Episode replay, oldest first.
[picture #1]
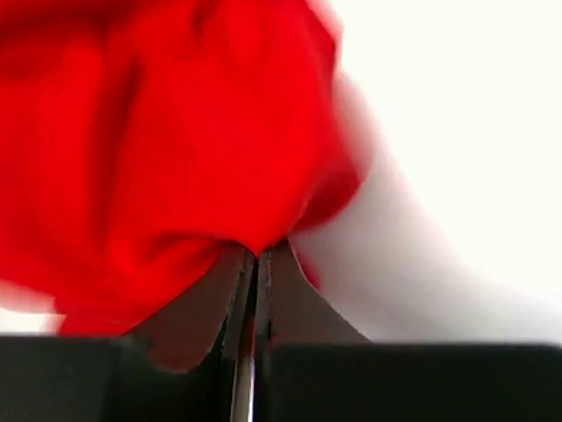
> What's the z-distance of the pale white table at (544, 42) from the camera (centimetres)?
24.8 cm.
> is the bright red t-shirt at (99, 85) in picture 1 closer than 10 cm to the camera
No.
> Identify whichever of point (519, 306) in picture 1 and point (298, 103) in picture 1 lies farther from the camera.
Point (519, 306) in picture 1.
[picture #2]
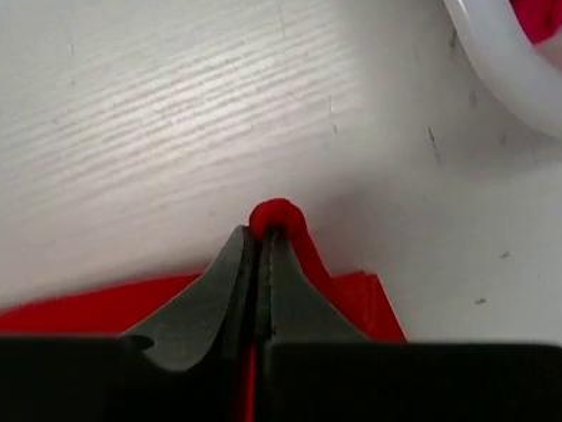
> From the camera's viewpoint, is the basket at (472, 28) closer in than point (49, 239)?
Yes.
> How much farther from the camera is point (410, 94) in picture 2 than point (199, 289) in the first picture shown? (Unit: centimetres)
12.8 cm.
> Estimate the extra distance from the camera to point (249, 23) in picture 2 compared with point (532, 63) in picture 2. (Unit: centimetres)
10.0 cm.
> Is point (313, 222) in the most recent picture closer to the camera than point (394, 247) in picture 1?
Yes.
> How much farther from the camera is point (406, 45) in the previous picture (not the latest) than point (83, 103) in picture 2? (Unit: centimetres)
3.7 cm.
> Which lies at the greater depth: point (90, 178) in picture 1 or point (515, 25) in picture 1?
Point (515, 25) in picture 1.
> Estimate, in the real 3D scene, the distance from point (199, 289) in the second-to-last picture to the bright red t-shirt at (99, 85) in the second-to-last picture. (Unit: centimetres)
16.5 cm.
